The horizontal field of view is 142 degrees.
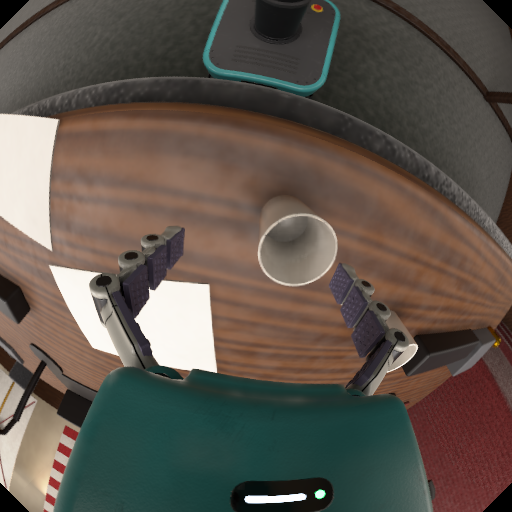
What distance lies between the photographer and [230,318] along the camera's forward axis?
1.096 feet

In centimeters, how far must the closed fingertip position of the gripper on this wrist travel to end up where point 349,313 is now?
7.3

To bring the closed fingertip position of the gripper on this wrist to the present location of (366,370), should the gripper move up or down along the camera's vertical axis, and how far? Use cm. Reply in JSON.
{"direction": "down", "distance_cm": 4.3}

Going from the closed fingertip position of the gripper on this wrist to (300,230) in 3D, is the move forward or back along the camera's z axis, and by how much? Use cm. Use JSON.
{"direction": "forward", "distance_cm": 9.9}

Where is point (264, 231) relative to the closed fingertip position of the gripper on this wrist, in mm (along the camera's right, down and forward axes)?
(3, -22, 16)

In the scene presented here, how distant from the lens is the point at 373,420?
33 millimetres

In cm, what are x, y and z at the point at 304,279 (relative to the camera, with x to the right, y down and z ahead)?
(4.6, 2.2, 19.1)

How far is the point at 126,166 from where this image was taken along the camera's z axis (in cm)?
20.8

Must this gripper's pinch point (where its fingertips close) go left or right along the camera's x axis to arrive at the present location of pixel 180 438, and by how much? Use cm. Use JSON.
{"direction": "left", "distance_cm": 1.8}

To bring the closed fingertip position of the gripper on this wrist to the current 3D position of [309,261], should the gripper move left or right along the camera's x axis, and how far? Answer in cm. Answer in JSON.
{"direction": "right", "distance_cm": 5.1}

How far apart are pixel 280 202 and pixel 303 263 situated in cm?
6.7

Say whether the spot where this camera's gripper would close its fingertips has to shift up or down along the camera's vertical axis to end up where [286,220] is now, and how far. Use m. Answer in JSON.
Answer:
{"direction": "up", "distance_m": 0.044}

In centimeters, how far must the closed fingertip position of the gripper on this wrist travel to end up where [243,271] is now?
14.1

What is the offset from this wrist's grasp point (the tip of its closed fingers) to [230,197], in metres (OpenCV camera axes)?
(-0.034, -0.071, 0.086)

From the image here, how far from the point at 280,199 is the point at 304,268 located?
3.03 inches

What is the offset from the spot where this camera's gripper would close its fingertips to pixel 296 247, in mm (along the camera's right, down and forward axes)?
(44, -12, 89)

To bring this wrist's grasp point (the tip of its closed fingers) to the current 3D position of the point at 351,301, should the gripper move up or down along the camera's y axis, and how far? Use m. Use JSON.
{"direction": "down", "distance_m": 0.027}

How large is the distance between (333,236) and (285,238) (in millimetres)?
93

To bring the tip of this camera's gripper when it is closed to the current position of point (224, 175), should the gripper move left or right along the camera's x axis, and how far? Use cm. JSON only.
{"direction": "left", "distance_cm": 4.0}

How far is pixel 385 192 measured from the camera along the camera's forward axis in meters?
0.232
